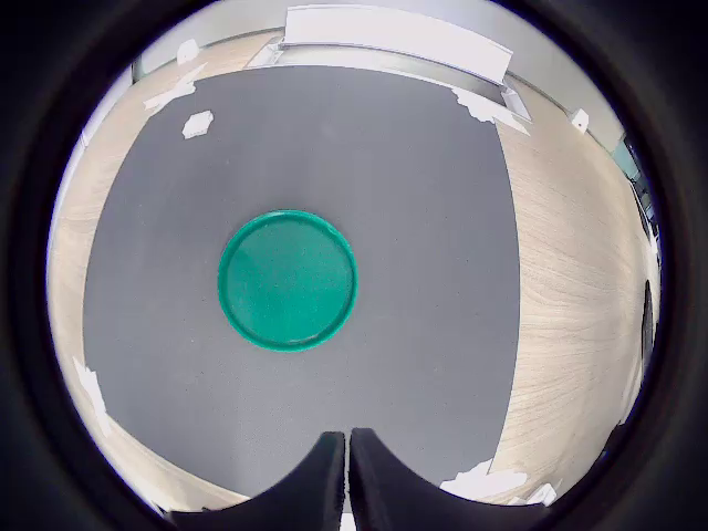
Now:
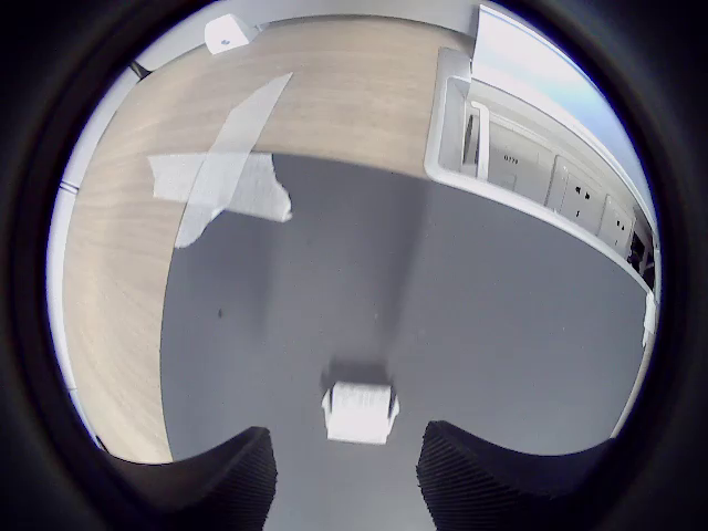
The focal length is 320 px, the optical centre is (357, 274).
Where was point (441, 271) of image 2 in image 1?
[238, 86]
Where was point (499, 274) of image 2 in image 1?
[262, 82]
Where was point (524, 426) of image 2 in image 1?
[281, 124]
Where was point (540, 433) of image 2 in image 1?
[299, 129]
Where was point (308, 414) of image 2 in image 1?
[178, 139]
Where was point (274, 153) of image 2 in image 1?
[195, 81]
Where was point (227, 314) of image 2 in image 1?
[164, 122]
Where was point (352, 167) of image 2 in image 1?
[218, 76]
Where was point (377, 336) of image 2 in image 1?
[211, 106]
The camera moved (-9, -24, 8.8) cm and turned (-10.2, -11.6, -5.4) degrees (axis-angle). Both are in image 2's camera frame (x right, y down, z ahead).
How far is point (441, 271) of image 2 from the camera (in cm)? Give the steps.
Match in image 1: (238, 86)
Lens distortion: too large to triangulate
Depth ≈ 12.3 cm
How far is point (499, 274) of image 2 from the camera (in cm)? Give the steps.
Match in image 1: (262, 82)
Lens distortion: too large to triangulate
Depth ≈ 12.0 cm
